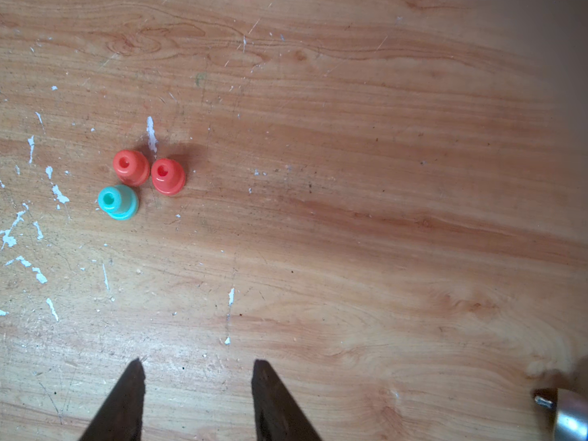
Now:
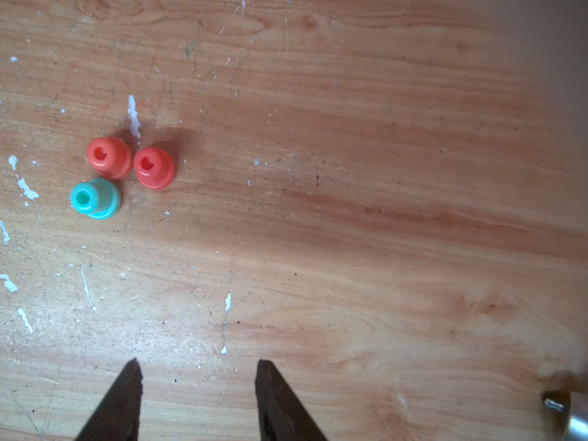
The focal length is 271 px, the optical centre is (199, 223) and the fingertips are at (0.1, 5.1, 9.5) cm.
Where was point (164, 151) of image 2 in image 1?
[176, 162]
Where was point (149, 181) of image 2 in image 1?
[163, 187]
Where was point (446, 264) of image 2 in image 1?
[431, 265]
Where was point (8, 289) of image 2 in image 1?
[39, 280]
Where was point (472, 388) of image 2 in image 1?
[463, 383]
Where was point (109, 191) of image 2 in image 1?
[129, 196]
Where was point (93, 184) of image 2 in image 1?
[117, 188]
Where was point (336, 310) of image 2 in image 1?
[330, 306]
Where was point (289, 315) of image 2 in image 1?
[286, 309]
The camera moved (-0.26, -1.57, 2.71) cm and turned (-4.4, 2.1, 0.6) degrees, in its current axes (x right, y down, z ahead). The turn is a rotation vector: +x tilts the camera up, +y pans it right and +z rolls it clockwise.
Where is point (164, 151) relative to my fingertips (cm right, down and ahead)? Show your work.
Same point in image 1: (176, 162)
Lens distortion: small
With the camera's turn undone = (176, 162) rotated by (4.4, -2.1, -0.6) degrees = (165, 140)
Parallax in y = 140 - 151 = -11 px
Pixels from centre = 140 - 223 = -83 px
Depth = (focal length * move down - pixels from centre * move ahead) / parallax = (271 * (-1.57) - (-83) * 2.71) / (-11) = (-425.47 - (-224.93)) / (-11) = -200.54 / (-11) = 18.2 cm
Right of the camera ≈ -2.4 cm
Down from the camera ≈ -4.5 cm
Offset = (right, down, depth) - fingertips = (-2.4, -4.5, 18.2) - (0.1, 5.1, 9.5) = (-2.5, -9.6, 8.7) cm
Between the fingers? no
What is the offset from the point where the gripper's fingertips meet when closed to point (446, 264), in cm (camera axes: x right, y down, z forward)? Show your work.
Same point in image 1: (431, 265)
Lens distortion: small
With the camera's turn undone = (431, 265) rotated by (4.4, -2.1, -0.6) degrees = (413, 241)
Parallax in x = 413 - 446 = -33 px
Pixels from centre = 413 - 199 = 214 px
Depth = (focal length * move right - pixels from centre * move ahead) / parallax = (271 * (-0.26) - 214 * 2.71) / (-33) = (-70.46 - 579.94) / (-33) = -650.4 / (-33) = 19.7 cm
Right of the camera ≈ 18.0 cm
Down from the camera ≈ 2.8 cm
Offset = (right, down, depth) - fingertips = (18.0, 2.8, 19.7) - (0.1, 5.1, 9.5) = (17.9, -2.3, 10.2) cm
Between the fingers? no
